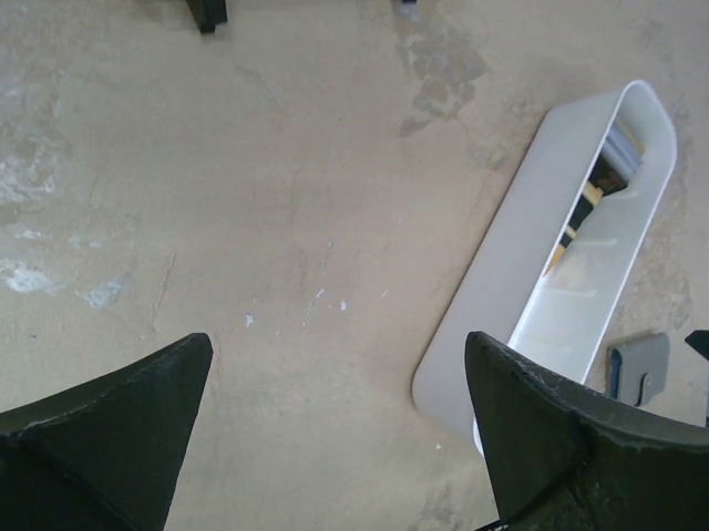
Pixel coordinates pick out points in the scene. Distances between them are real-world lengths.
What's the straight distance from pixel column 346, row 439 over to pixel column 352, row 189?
roughly 193 mm

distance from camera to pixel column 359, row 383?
roughly 337 mm

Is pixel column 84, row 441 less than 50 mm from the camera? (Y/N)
N

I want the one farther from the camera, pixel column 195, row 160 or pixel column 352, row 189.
pixel column 352, row 189

